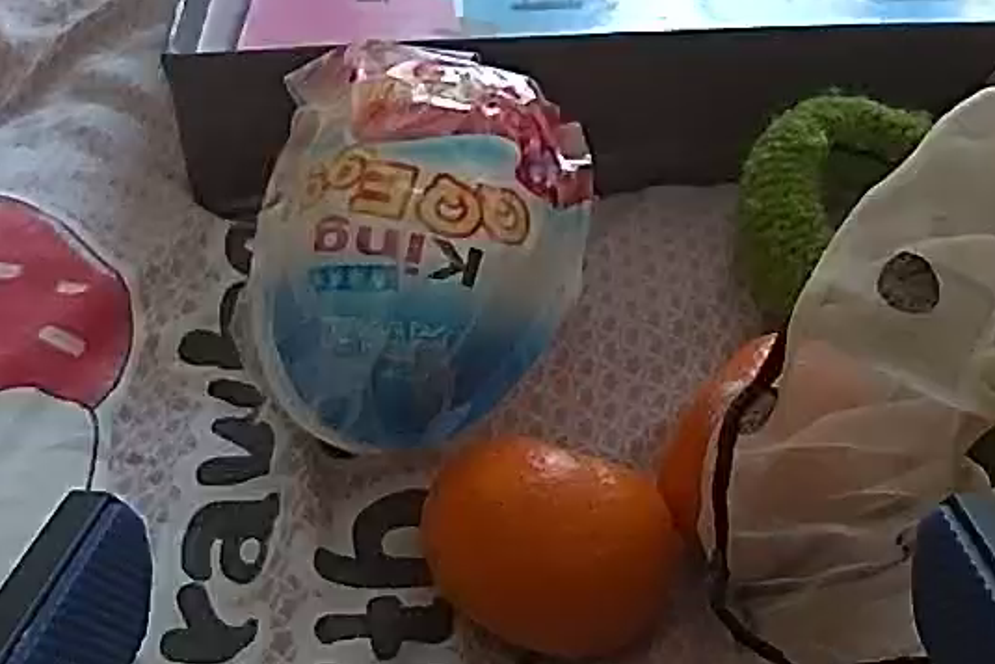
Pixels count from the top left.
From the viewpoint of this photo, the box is 7.1 in away.
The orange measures 1.5 in across.
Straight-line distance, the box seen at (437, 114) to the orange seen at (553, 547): 2.7 in.
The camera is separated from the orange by 6.1 in.
